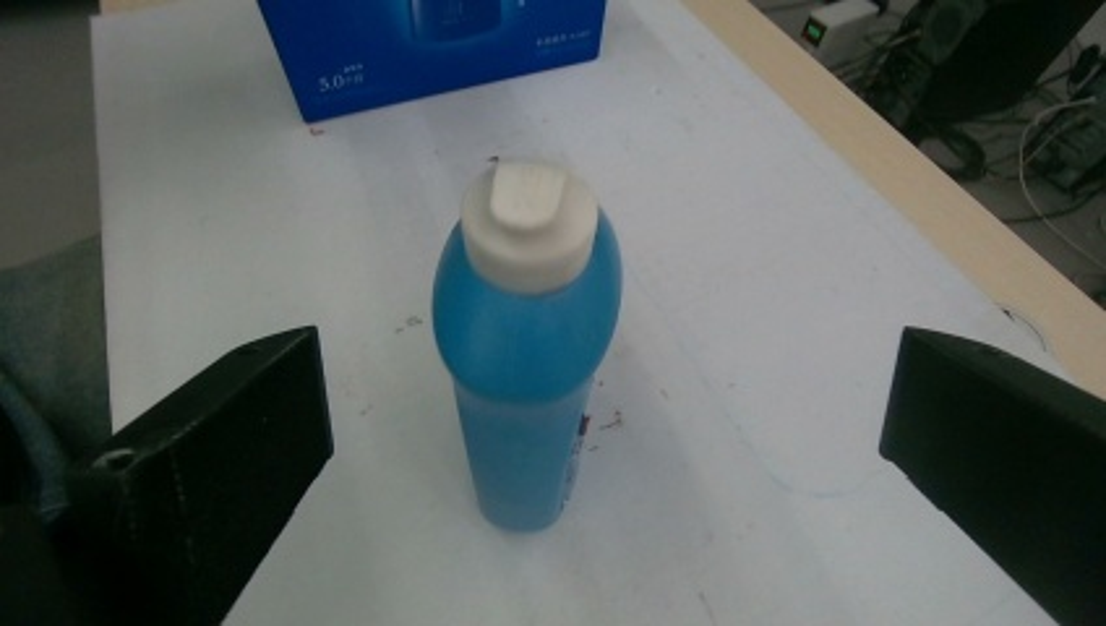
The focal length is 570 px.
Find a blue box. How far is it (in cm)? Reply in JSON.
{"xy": [374, 53], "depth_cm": 39.9}
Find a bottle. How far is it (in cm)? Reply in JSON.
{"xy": [528, 280], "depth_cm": 12.9}
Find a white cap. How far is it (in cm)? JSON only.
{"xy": [530, 207], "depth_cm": 12.2}
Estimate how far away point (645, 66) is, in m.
0.483
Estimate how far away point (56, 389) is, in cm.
40.8
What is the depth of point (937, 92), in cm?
149.5
